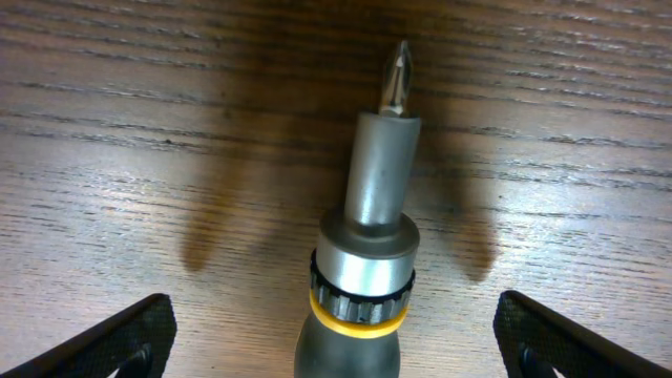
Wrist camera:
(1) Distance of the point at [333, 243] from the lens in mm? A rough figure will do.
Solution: 69
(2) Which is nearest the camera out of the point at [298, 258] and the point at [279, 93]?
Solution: point at [279, 93]
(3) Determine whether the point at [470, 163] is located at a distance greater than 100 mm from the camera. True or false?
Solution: False
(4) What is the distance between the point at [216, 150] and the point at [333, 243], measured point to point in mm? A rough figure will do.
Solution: 34
